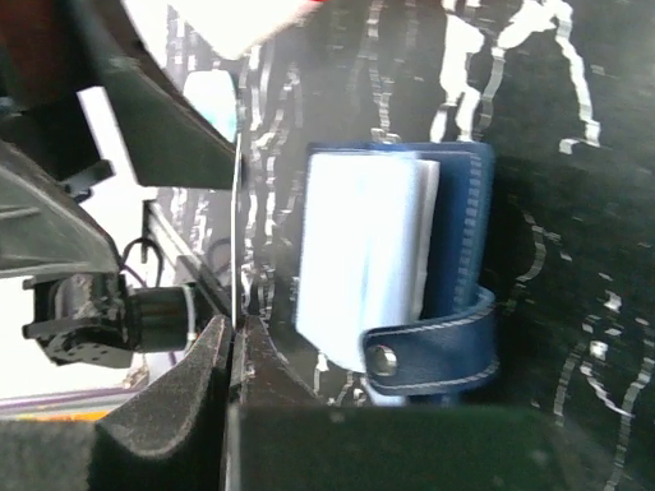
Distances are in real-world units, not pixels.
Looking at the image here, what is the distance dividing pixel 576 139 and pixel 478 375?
0.073 m

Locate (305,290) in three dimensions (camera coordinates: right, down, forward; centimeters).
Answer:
(-1.2, 2.3, 28.9)

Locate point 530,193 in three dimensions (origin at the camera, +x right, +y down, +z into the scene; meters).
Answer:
(0.062, -0.016, 0.179)

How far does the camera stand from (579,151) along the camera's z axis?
165mm

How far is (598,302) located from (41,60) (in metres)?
0.230

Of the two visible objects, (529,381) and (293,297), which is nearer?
(529,381)

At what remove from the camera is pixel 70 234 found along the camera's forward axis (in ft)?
0.585

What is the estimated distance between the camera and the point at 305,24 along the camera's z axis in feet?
1.050

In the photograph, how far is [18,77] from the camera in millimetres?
220

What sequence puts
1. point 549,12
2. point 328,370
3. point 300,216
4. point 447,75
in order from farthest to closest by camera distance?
point 300,216 > point 328,370 > point 447,75 > point 549,12

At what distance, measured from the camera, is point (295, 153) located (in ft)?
1.095

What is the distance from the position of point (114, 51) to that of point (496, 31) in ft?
0.510

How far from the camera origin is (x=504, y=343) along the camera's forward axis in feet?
0.615

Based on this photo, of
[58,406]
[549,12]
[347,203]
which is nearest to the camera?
[549,12]

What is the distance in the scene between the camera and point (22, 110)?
0.734 ft

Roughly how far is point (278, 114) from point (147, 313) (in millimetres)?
232

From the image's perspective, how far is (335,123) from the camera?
0.291 m

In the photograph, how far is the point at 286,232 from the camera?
0.344 meters

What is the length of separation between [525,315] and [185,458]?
0.471 ft

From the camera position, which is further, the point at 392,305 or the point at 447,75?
the point at 447,75

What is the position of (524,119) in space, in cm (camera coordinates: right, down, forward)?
(6.1, -3.9, 18.2)

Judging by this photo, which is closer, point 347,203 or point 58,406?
point 347,203

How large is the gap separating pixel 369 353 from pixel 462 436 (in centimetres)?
14.1
